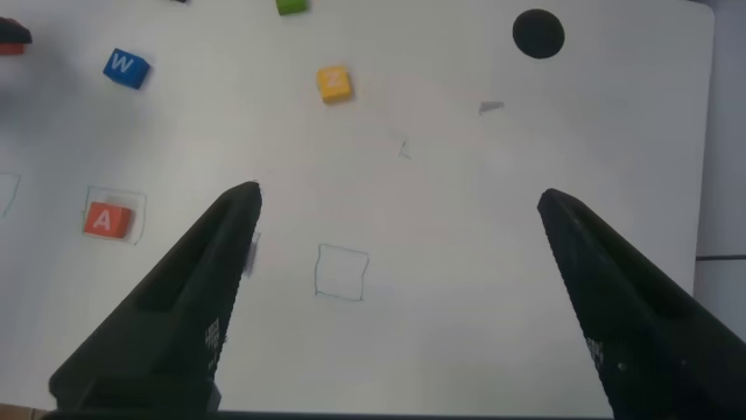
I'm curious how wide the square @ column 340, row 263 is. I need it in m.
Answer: Just about 0.05 m.
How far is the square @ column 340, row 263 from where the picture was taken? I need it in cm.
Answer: Its depth is about 37 cm.
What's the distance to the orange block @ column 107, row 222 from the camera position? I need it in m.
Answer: Roughly 0.35 m.
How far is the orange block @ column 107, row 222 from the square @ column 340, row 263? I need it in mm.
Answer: It's about 221 mm.
